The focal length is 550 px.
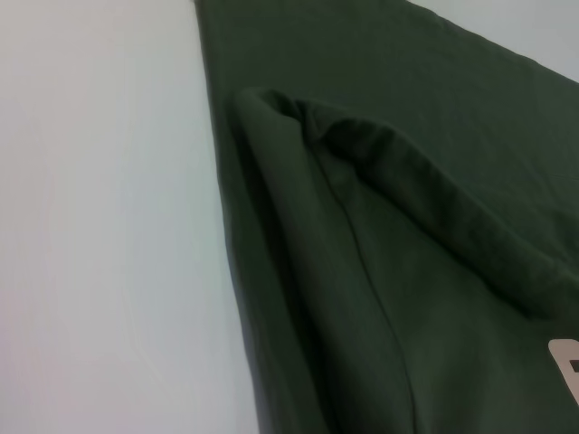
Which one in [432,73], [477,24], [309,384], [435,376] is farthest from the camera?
[477,24]

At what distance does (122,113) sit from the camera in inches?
9.64

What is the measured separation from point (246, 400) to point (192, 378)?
22 mm

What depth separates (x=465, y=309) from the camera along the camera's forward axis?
29.5 cm

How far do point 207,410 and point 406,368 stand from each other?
0.099m

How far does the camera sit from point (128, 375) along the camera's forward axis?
18.3cm

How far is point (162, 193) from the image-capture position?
0.231 meters

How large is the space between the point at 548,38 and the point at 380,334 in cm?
58.1

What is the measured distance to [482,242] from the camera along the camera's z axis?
30.9cm

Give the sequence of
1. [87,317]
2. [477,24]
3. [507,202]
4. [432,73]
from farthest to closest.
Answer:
[477,24]
[432,73]
[507,202]
[87,317]

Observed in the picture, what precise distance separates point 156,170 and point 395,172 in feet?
0.424

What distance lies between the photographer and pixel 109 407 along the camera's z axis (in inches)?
6.87

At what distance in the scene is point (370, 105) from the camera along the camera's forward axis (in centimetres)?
36.4

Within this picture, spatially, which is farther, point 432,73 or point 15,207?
point 432,73

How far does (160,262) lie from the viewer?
21.3 cm

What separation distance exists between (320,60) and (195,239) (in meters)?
0.187

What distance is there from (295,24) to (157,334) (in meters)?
0.251

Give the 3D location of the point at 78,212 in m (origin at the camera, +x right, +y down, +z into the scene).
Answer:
(-0.076, -0.003, 0.206)

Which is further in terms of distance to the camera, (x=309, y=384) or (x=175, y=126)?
(x=175, y=126)

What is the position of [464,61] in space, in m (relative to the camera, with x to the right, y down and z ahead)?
(0.160, -0.140, 0.490)

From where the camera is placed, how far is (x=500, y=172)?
40.8 cm

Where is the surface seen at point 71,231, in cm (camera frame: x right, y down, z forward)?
(-7.6, 0.4, 20.1)

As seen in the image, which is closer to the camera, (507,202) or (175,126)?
(175,126)
